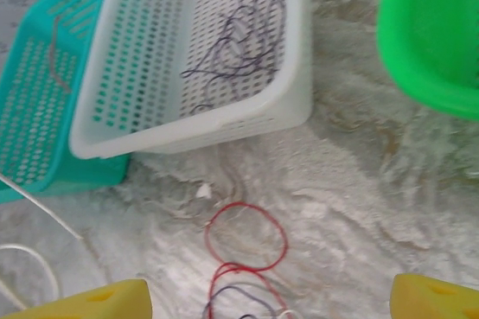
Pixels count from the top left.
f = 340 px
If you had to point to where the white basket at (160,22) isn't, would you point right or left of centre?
right
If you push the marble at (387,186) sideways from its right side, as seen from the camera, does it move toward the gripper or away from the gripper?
toward the gripper
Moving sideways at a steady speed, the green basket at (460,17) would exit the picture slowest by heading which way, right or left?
left
